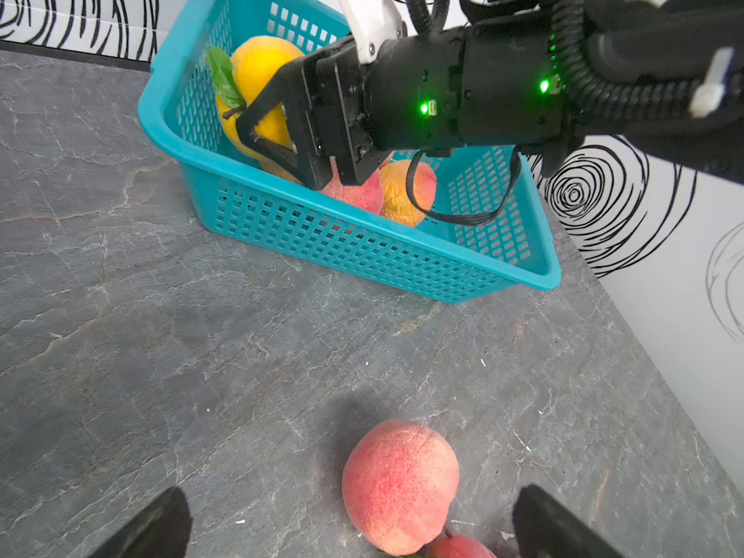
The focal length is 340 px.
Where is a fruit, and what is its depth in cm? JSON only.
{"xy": [399, 485], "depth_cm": 20.9}
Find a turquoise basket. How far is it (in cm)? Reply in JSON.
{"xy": [345, 238], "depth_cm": 27.8}
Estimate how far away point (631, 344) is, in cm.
52.3
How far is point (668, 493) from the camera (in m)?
0.41
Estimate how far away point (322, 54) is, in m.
0.19
